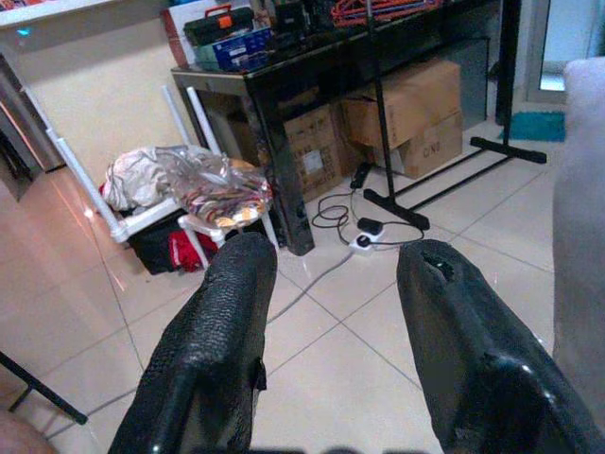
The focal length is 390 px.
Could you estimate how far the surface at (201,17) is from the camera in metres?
1.43 m
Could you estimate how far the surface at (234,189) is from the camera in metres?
1.22 m
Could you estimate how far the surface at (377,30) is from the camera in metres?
1.26 m
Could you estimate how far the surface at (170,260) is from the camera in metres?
1.50 m
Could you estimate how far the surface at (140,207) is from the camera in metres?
1.45 m
